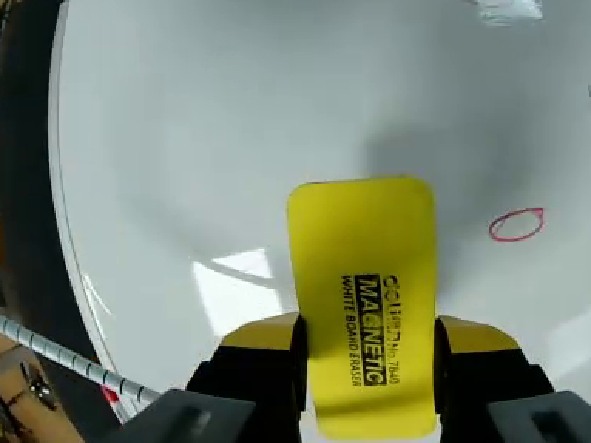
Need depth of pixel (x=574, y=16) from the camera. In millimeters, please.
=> Estimated at 145 mm.
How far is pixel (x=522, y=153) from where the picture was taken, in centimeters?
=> 17.1 cm, roughly.
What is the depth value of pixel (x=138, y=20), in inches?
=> 8.1 in or so.
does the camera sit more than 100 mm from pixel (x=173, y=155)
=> yes
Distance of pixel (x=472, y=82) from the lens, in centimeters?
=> The camera is 17.1 cm from pixel (x=472, y=82).
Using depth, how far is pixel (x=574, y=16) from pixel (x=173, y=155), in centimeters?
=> I'd say 32.8 cm.
